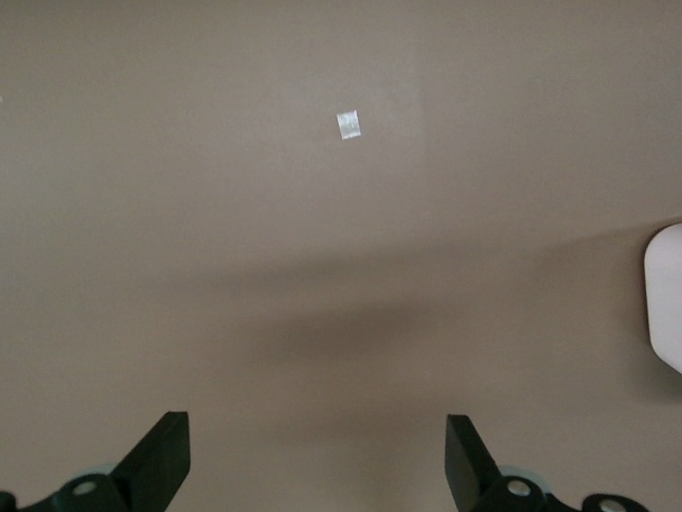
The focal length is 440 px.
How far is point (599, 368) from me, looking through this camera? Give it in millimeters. around 575 millimetres
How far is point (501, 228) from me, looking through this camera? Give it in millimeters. around 545 millimetres
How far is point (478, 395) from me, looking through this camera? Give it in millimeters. around 589 millimetres
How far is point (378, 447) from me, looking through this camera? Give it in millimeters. around 607 millimetres
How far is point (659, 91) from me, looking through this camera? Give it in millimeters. around 504 millimetres
